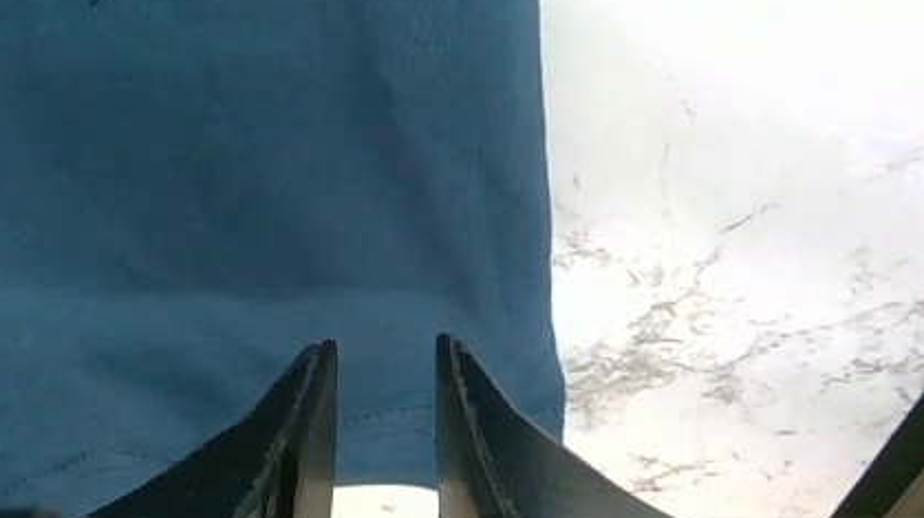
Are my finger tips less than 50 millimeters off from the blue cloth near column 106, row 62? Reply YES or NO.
NO.
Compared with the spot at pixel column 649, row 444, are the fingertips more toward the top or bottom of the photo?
Top.
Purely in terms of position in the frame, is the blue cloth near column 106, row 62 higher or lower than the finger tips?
Higher.
